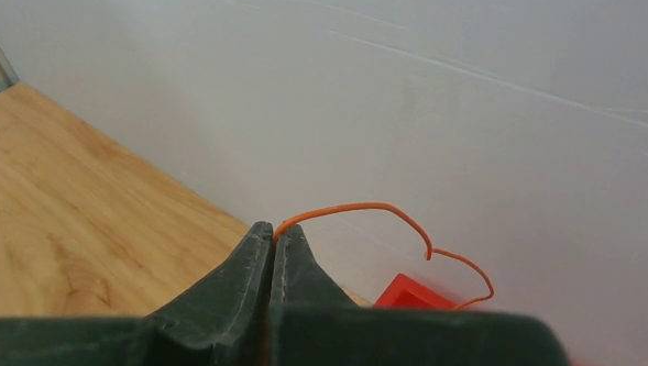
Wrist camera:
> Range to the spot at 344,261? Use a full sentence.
As far as I can tell, the spot at 344,261 is 0.378 m from the camera.
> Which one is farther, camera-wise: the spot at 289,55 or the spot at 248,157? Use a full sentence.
Comparing the spot at 289,55 with the spot at 248,157, the object at greater depth is the spot at 248,157.
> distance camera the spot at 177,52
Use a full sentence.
From where the picture was taken, the spot at 177,52 is about 0.349 m away.
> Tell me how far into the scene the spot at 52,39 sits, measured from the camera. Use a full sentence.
The spot at 52,39 appears at a camera distance of 0.504 m.
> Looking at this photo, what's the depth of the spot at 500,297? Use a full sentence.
The z-distance from the camera to the spot at 500,297 is 0.285 m.
